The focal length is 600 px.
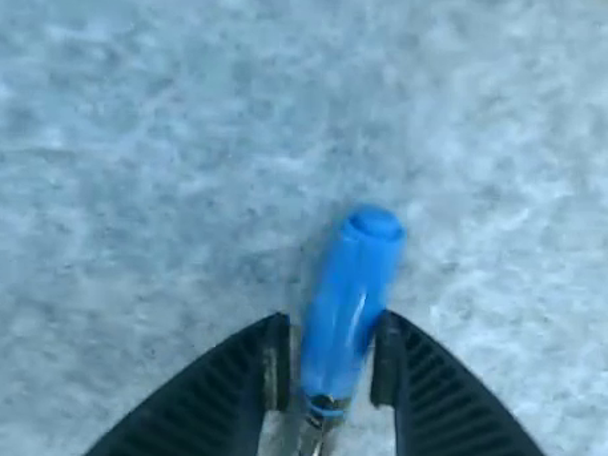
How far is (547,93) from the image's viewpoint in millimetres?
105

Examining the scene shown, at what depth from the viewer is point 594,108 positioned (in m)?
0.106

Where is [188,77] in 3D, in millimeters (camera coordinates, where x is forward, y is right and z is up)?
(108, -21, 27)

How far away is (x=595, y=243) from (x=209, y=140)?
79 millimetres

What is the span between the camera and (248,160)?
0.376ft

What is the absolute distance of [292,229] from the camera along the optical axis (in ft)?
0.397

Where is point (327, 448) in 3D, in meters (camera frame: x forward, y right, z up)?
(0.138, 0.006, -0.050)

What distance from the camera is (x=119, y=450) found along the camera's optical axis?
0.088 m

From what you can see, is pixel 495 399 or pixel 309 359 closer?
pixel 495 399

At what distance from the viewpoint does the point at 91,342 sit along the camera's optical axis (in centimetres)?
13.9

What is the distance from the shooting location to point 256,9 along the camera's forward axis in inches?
4.03

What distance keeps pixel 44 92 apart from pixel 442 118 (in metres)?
0.072

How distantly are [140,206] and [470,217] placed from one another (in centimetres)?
6.6

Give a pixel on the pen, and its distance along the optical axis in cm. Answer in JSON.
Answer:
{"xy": [349, 278], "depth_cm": 11.4}

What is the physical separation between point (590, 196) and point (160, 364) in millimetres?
100

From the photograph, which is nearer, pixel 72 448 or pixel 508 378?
pixel 508 378

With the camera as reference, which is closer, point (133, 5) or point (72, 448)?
point (133, 5)

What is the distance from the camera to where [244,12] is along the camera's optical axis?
10.3cm
